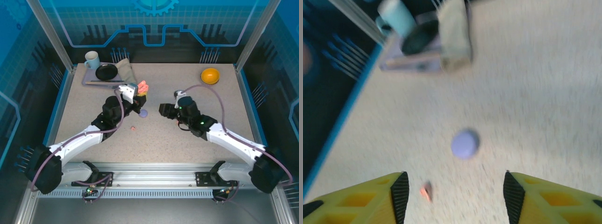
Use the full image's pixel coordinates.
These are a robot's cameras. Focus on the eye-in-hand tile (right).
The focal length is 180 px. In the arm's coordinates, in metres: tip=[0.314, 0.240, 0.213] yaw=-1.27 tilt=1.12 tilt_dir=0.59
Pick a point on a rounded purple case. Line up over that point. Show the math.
Rounded purple case: at (465, 143)
Where the gripper would land: (532, 212)
Gap right in the image ≈ -0.083 m
Gap up in the image ≈ 0.107 m
Image right, in the arm's axes = (cos(yaw), sin(yaw)) = (cos(-1.27), sin(-1.27)) = (0.296, -0.955)
Image up, in the arm's axes = (-sin(yaw), cos(yaw)) = (0.955, 0.296)
Move = gap right * image right + gap up * image up = -0.083 * (0.296, -0.955) + 0.107 * (0.955, 0.296) = (0.078, 0.111) m
Goal = tip + move = (0.314, 0.240) + (0.078, 0.111) = (0.392, 0.351) m
Distance to move = sqrt(0.078^2 + 0.111^2) = 0.136 m
Lined up before the move (within 0.02 m)? 0.136 >= 0.02, so no
